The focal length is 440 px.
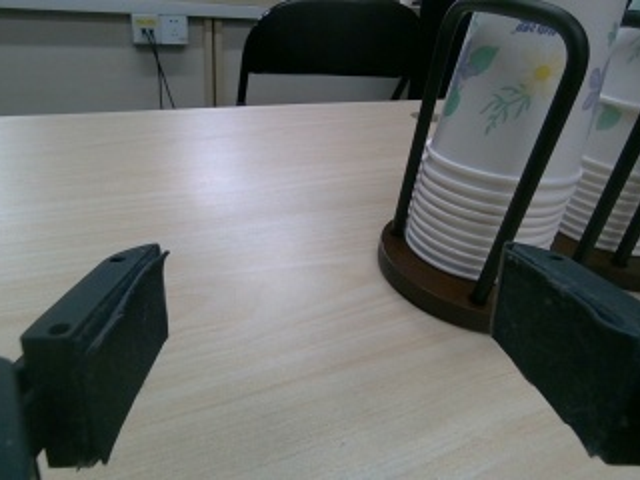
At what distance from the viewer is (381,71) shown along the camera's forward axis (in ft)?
3.522

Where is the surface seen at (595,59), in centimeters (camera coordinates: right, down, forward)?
(10.6, -7.0, 17.5)

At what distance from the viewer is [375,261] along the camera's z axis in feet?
0.816

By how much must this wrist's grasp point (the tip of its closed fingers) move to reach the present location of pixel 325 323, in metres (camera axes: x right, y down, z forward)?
(0.001, 0.030, 0.085)

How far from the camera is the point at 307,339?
0.621 ft

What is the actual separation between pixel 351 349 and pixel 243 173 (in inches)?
7.83

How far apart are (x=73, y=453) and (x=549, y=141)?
0.167 metres

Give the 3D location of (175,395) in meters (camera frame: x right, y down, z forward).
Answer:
(-0.054, 0.057, 0.156)

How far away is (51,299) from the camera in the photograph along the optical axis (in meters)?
0.193

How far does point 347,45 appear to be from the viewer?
1000mm

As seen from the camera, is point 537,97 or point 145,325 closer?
point 145,325

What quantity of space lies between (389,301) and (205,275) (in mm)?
94

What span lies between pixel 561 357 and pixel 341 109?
504 millimetres

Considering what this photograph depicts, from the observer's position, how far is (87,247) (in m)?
0.231

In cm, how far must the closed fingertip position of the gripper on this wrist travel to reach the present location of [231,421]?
7.4

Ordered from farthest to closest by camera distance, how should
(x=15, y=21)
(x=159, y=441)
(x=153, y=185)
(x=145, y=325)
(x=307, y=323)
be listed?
(x=15, y=21), (x=153, y=185), (x=307, y=323), (x=159, y=441), (x=145, y=325)

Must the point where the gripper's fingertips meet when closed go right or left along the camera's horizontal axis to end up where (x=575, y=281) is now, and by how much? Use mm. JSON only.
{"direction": "right", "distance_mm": 44}

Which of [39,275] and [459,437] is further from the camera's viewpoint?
[39,275]

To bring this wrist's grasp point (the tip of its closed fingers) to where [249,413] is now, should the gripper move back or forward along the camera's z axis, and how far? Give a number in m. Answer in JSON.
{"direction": "forward", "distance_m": 0.040}

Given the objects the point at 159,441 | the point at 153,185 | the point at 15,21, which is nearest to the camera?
the point at 159,441

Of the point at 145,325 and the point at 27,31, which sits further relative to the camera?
the point at 27,31

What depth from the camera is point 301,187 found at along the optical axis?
0.329m

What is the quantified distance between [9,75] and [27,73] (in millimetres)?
48

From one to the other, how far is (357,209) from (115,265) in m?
0.237

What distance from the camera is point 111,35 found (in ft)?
4.165

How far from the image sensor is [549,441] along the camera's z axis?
0.520 feet

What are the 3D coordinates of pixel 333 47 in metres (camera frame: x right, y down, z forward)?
(0.028, -0.441, 0.995)
